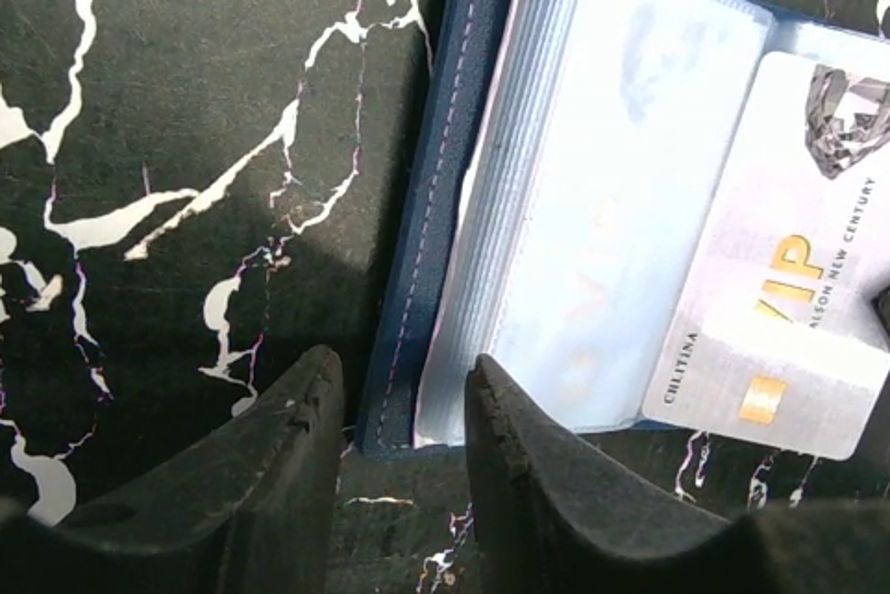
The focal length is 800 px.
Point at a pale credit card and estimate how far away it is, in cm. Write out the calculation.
Pixel: (859, 148)
Edge pixels: (756, 441), (881, 81)
Apparent size = sqrt((881 - 756)^2 + (441 - 81)^2) = 381 px
Actual size ≈ 8.3 cm
Distance = focal length * actual size / apparent size = 800 * 8.3 / 381 = 17.4 cm
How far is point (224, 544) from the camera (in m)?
0.065
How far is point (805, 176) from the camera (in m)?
0.168
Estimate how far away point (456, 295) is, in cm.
14.8
